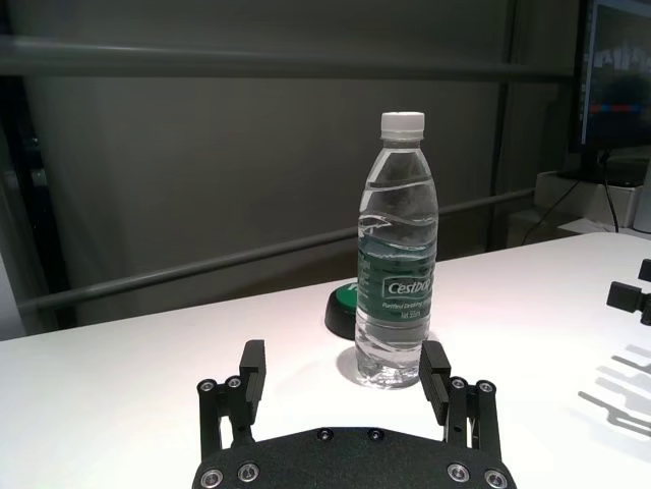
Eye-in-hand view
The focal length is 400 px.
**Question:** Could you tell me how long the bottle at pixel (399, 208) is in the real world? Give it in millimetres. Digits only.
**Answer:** 223

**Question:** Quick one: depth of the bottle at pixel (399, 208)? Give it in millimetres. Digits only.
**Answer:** 294

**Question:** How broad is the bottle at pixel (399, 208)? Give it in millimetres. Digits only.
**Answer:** 61

